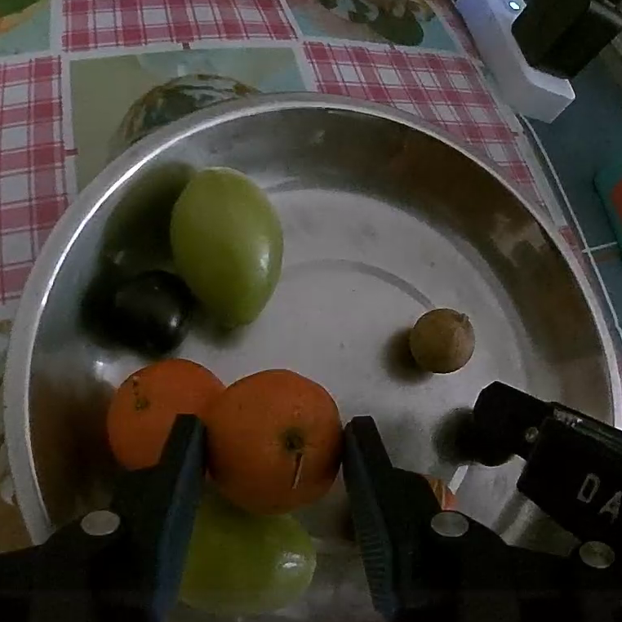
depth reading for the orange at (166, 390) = 137 millimetres
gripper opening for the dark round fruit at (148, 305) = 26 millimetres
